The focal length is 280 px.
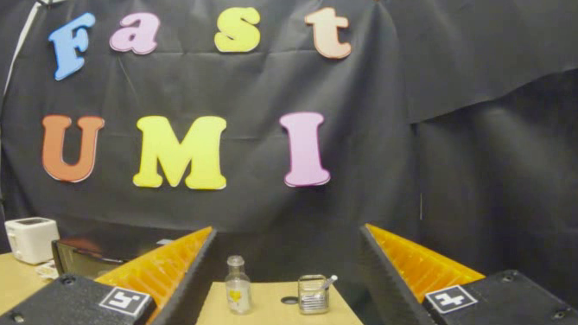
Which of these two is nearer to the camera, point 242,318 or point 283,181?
point 242,318

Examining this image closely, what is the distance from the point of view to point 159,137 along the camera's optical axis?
0.98 meters

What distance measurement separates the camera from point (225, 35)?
41.72 inches

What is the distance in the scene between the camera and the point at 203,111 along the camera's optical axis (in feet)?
3.37

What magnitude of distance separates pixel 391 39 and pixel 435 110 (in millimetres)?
498

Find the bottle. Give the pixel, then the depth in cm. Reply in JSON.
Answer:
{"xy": [238, 286], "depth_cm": 61.9}

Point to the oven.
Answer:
[87,257]

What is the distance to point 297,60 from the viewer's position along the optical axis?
42.61 inches

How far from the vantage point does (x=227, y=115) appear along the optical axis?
3.415 feet

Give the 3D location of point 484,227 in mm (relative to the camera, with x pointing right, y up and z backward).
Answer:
(590, -253, -676)

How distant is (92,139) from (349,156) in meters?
1.04

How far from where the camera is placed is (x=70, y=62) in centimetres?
87.3

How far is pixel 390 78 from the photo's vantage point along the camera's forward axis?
1.11 metres

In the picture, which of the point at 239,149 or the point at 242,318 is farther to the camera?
the point at 239,149

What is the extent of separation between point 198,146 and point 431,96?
0.91 metres

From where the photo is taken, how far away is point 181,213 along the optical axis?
38.02 inches

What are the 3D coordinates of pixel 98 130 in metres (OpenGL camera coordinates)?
(-0.756, 0.112, -0.915)

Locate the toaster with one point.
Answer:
(32, 239)

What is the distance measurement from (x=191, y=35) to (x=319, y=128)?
2.324 ft
